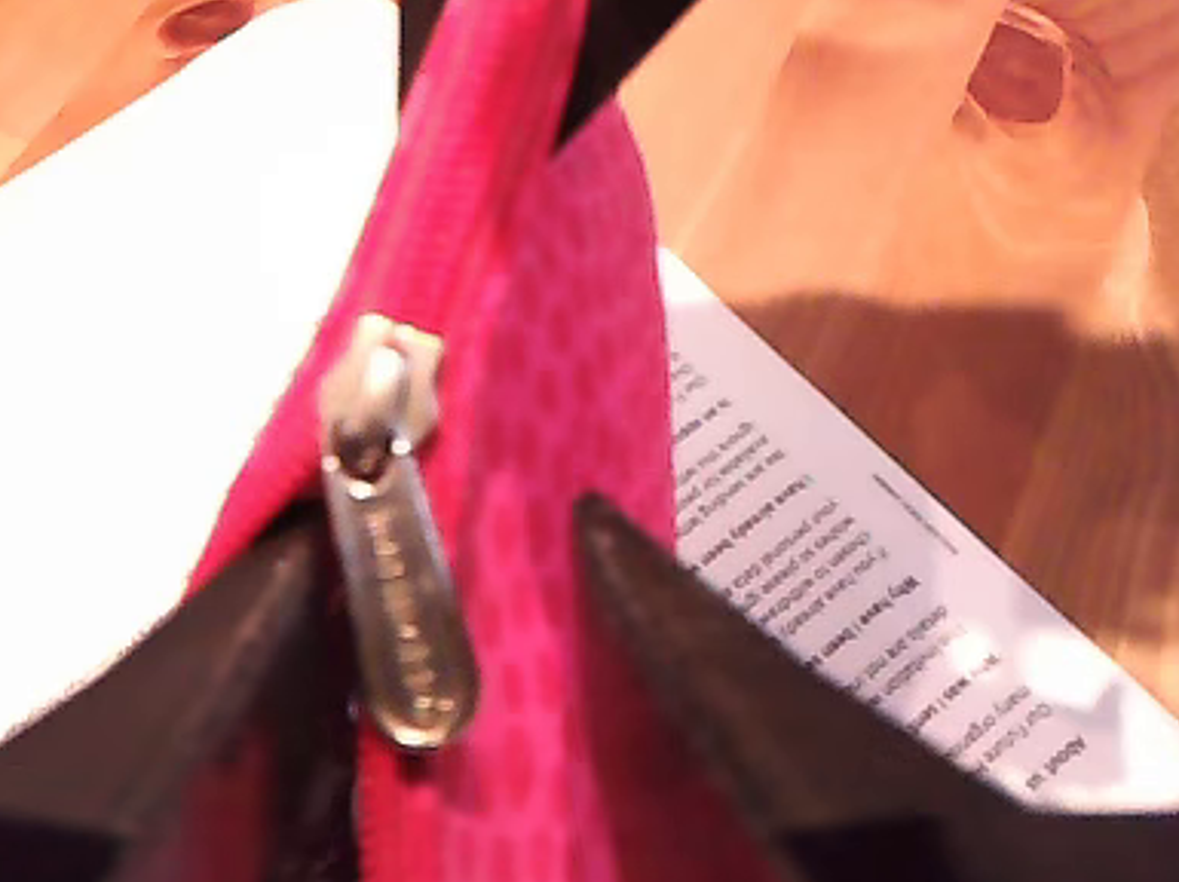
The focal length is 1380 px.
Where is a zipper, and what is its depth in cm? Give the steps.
Position in the image: (381, 390)
Endpoints: (371, 314), (419, 749)
Apparent size = √((419 − 371)² + (749 − 314)²) = 438 px
True size ≈ 3.5 cm
Distance = focal length × true size ÷ apparent size = 1380 × 3.5 ÷ 438 = 11.0 cm
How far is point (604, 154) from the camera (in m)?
0.18
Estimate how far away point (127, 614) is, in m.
0.32
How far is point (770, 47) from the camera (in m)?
0.39
